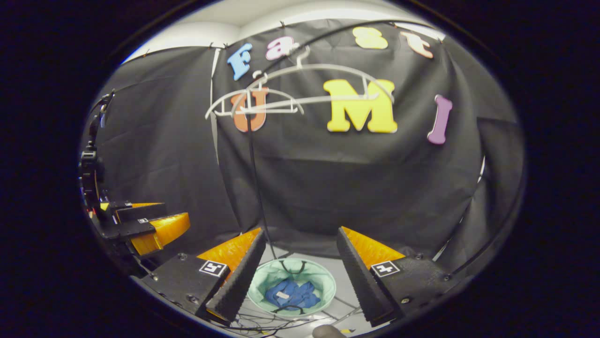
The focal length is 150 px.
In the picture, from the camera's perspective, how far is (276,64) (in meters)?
0.671

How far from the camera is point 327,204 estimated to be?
2.766 feet

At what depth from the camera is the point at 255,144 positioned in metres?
0.869

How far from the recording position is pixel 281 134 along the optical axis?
2.619 feet

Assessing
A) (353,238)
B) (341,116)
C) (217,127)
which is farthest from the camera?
(217,127)

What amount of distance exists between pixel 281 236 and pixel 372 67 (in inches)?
53.27

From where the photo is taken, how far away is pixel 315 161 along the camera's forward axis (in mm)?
781

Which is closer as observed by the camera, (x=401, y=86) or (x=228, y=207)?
(x=401, y=86)

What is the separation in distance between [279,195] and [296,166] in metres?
0.250

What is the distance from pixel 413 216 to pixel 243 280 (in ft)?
3.180

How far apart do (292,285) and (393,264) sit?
0.584 metres

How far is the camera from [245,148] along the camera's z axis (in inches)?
35.38

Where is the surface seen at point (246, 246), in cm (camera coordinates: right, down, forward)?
(-4.7, 7.1, 10.8)

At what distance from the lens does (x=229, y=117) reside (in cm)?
88.1

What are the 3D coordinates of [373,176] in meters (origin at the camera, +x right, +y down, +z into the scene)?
(0.370, 0.024, 0.708)

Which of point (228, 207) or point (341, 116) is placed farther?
point (228, 207)

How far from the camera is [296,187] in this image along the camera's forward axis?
86.5 centimetres

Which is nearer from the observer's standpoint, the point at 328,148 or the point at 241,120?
the point at 328,148

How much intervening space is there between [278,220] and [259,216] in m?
0.143

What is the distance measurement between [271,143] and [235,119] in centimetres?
33.7

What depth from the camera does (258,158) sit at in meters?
0.889

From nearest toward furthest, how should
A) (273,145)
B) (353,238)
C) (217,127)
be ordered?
(353,238), (273,145), (217,127)

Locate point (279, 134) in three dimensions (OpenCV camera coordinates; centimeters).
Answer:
(-12.4, -24.1, 80.3)
